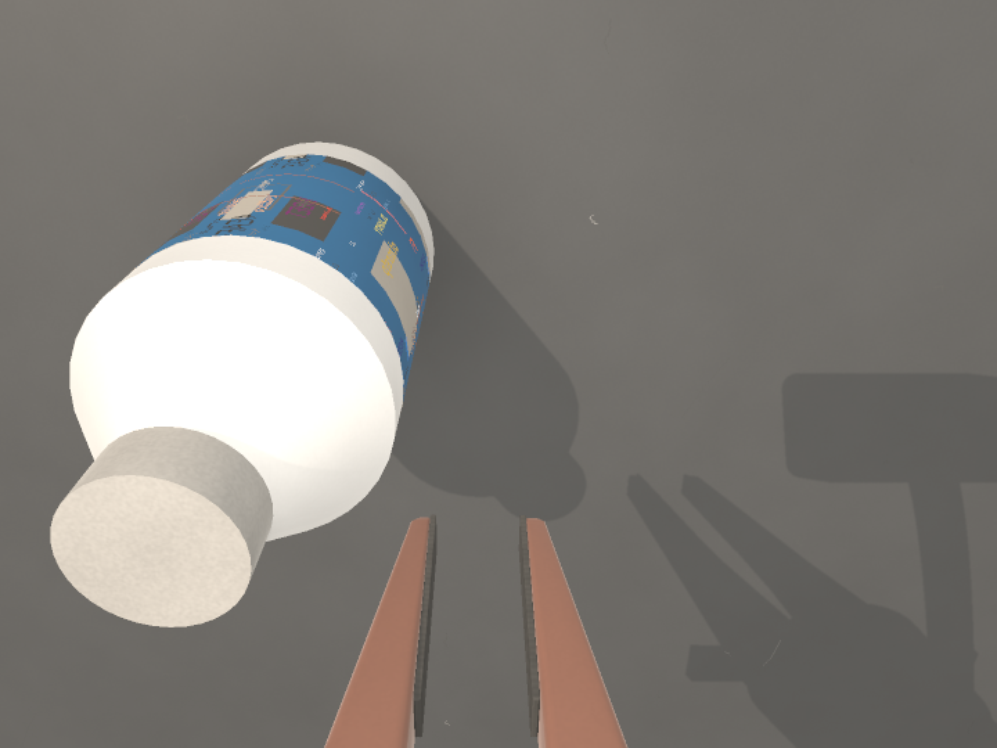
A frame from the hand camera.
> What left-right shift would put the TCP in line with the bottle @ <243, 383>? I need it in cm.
3.9 centimeters to the left
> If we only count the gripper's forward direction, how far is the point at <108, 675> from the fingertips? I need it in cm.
12.7 centimeters
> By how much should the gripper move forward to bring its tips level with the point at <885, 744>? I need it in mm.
119 millimeters
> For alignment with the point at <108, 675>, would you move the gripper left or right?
left
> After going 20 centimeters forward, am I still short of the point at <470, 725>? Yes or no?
no
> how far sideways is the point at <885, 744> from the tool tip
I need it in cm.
17.6 centimeters to the right
